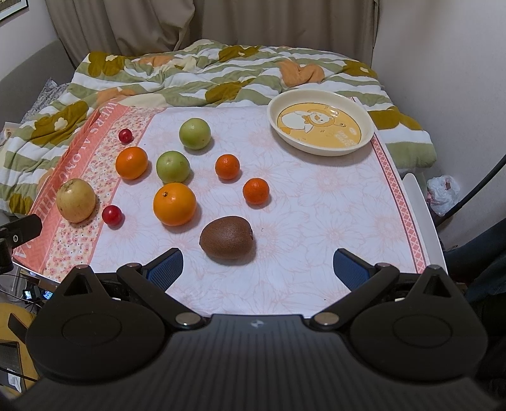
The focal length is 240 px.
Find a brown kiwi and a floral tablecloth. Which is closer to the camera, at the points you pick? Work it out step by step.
Brown kiwi: at (226, 237), depth ≈ 25.8 cm
Floral tablecloth: at (332, 221), depth ≈ 30.8 cm
Compare the depths: 25.8 < 30.8
Closer: brown kiwi
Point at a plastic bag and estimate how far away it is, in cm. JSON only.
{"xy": [443, 194], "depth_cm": 64.7}
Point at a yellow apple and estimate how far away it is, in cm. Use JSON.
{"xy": [75, 199], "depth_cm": 28.1}
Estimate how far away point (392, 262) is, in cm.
26.5
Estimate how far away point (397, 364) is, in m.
0.034
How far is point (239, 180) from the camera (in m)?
0.355
